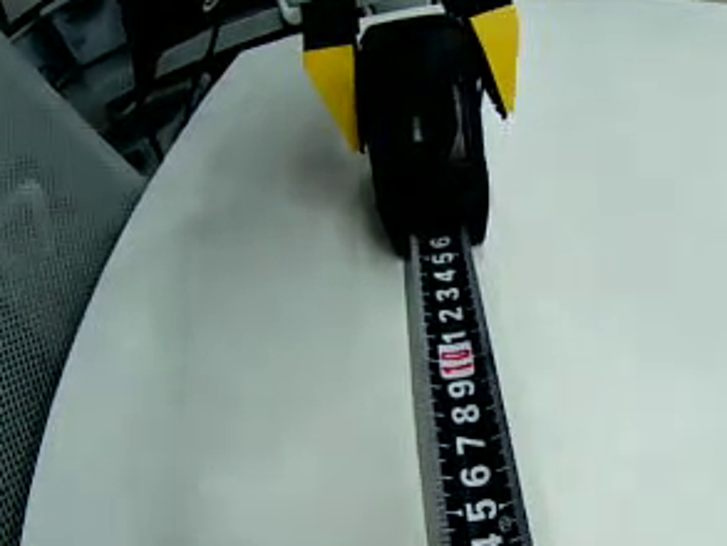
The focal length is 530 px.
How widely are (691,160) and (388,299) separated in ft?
0.568

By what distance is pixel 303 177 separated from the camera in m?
0.290

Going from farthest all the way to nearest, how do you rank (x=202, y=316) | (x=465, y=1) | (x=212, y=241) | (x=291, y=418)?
(x=212, y=241) → (x=202, y=316) → (x=465, y=1) → (x=291, y=418)

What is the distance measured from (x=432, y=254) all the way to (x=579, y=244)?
60mm

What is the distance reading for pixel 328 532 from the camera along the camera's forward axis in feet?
0.456

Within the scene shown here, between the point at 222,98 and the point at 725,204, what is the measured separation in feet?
1.325

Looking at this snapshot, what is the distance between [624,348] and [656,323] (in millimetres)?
17

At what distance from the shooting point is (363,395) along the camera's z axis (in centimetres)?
17.1

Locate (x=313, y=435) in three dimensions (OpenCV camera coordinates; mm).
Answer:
(-17, 52, 165)

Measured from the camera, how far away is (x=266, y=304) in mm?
219

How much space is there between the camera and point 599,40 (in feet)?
1.246

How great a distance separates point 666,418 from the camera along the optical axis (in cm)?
13.5

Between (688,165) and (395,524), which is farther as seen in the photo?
(688,165)

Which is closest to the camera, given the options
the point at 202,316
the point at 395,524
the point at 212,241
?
the point at 395,524

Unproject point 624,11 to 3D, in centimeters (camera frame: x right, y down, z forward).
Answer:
(24.0, -28.5, 44.9)

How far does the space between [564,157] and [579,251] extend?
0.245ft

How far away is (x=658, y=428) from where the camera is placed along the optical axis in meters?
0.133

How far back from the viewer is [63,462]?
0.621 feet

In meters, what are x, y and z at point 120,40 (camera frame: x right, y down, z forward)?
(-0.676, -0.639, 1.210)

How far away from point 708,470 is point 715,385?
0.032 metres

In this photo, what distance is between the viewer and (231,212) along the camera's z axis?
0.285 meters

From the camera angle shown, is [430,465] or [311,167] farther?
[311,167]

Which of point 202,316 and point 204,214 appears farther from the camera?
point 204,214
